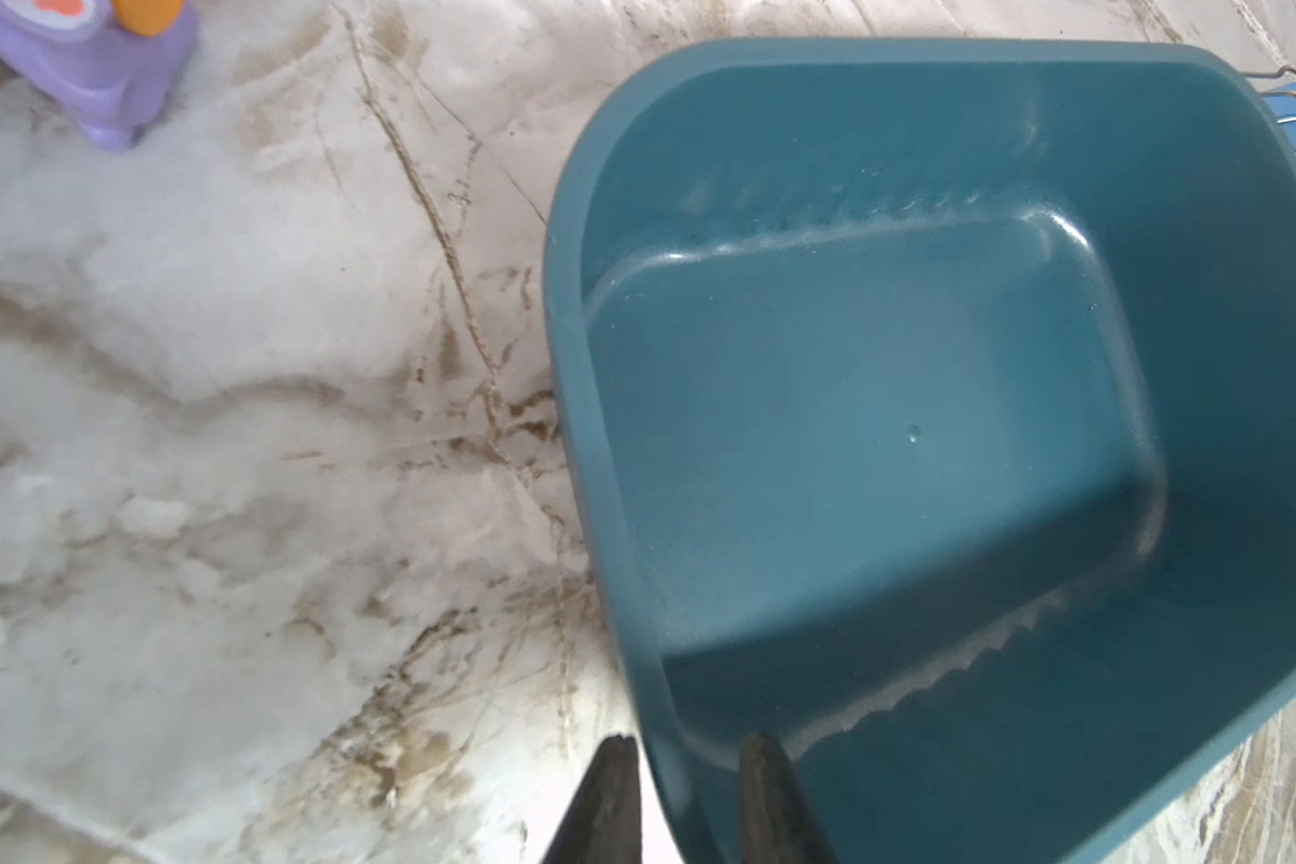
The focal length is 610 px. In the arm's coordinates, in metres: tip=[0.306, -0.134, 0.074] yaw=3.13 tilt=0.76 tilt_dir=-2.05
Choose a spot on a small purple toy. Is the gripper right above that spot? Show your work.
Small purple toy: at (58, 4)
Spot straight below the gripper: (596, 679)
Gap right in the image ≈ -0.103 m
Gap up in the image ≈ 0.113 m
Image right, in the arm's axes = (cos(yaw), sin(yaw)) = (cos(3.13), sin(3.13)) = (-1.000, 0.012)
Image up, in the arm's axes = (-sin(yaw), cos(yaw)) = (-0.012, -1.000)
Move = gap right × image right + gap up × image up = -0.103 × (-1.000, 0.012) + 0.113 × (-0.012, -1.000) = (0.102, -0.114) m
Goal = tip + move = (0.306, -0.134) + (0.102, -0.114) = (0.408, -0.248) m
Length of the move = √(0.102² + (-0.114)²) = 0.153 m
Lined up (within 0.02 m)? 0.153 ≥ 0.02, so no
